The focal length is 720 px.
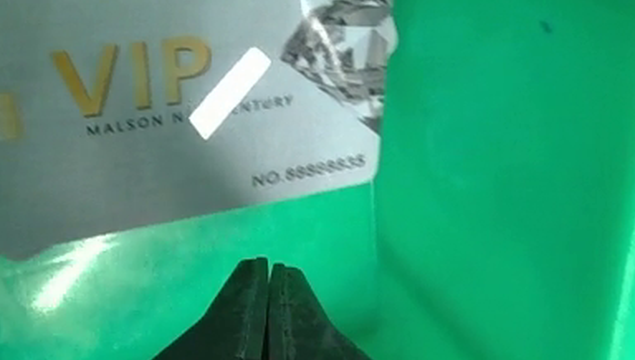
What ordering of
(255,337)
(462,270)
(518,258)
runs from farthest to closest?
1. (462,270)
2. (518,258)
3. (255,337)

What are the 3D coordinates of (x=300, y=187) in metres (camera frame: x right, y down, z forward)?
(-0.004, 0.001, 0.141)

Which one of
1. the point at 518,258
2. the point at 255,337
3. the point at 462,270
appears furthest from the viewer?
the point at 462,270

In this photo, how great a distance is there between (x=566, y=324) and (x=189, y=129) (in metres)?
0.073

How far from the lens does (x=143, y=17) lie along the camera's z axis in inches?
4.47

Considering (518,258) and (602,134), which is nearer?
(602,134)

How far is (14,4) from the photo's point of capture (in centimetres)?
10.5

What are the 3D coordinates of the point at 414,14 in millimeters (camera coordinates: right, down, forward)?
(18, -32, 138)

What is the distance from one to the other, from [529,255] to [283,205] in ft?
0.208

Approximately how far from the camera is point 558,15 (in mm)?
103

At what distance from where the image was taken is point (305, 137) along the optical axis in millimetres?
137

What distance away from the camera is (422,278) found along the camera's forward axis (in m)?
0.170

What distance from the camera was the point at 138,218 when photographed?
129mm

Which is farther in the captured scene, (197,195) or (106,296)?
(106,296)

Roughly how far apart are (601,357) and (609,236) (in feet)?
0.077

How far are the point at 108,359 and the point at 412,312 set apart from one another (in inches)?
3.00

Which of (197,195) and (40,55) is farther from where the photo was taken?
(197,195)

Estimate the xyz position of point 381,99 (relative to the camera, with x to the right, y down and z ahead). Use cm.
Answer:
(1.2, -1.6, 14.1)

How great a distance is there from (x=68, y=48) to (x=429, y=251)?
0.298 feet

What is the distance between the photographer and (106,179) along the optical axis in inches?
4.84

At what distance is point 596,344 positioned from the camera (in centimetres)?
11.8

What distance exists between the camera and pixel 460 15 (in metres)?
0.124

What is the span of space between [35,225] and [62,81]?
0.087 ft
